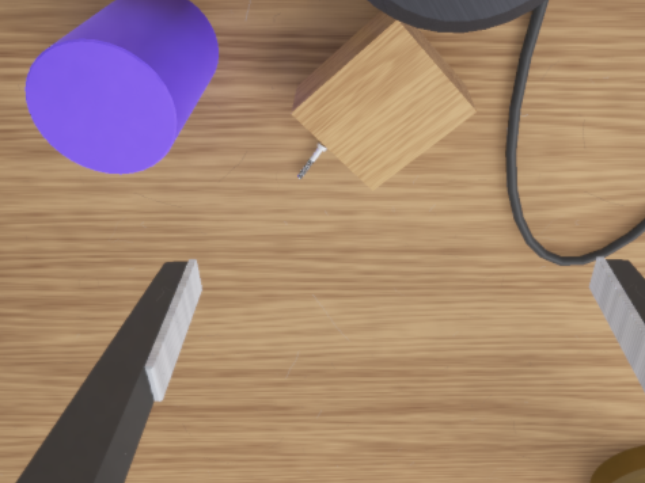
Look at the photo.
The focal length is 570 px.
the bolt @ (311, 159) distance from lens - 288 millimeters
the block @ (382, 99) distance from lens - 237 millimeters
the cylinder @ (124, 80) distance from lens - 195 millimeters
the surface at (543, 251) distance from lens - 314 millimeters
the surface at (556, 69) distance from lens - 255 millimeters
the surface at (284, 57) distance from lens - 260 millimeters
